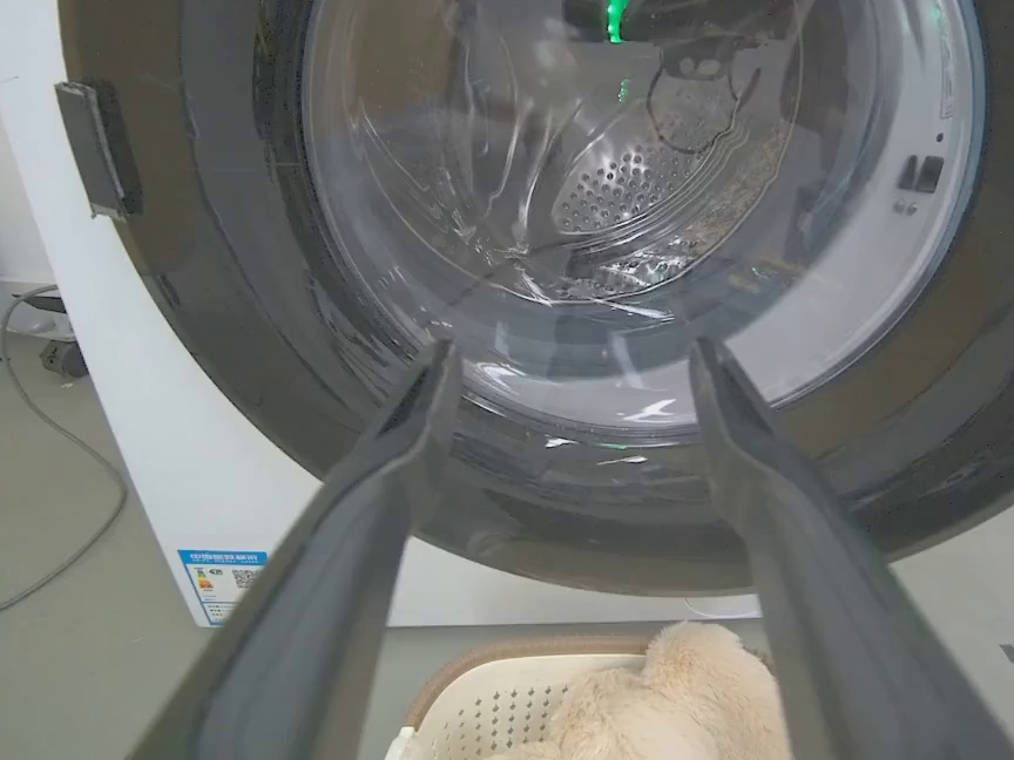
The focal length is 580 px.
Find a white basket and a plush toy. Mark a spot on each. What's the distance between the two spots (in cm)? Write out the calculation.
White basket: pixel (489, 699), depth: about 39.8 cm
Plush toy: pixel (688, 708), depth: about 37.6 cm
Offset across the image: about 13.5 cm
Depth offset = 39.8 - 37.6 = 2.2 cm
Total distance = sqrt(offset across the image^2 + depth offset^2) = sqrt(13.5^2 + 2.2^2) = 13.7 cm
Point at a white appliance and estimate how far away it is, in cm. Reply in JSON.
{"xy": [223, 488], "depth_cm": 41.2}
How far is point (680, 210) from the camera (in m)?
0.381
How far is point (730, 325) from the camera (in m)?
0.399
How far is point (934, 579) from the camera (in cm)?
67.8
